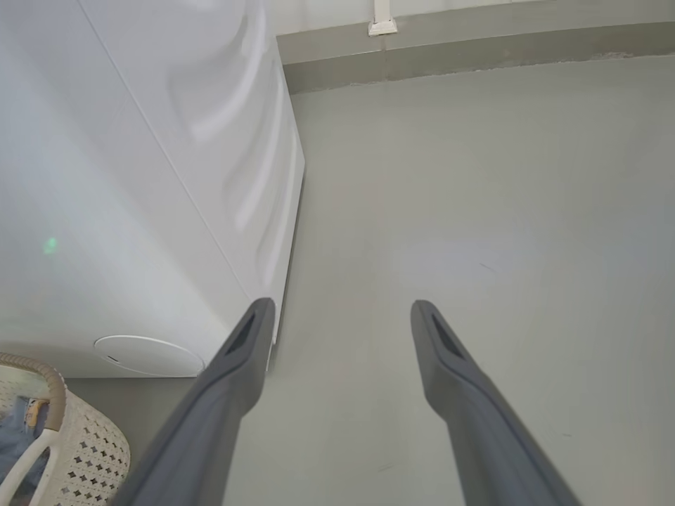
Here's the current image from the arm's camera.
<question>Determine whether the wall skirting at x=515, y=58 or the basket at x=86, y=450 is closer to the camera.</question>
<answer>the basket</answer>
<question>farther from camera: the surface at x=288, y=441 or the washing machine at x=93, y=176?</question>
<answer>the surface at x=288, y=441</answer>
<question>Who's closer to the camera, the surface at x=500, y=106 or the surface at x=273, y=185?</question>
<answer>the surface at x=273, y=185</answer>
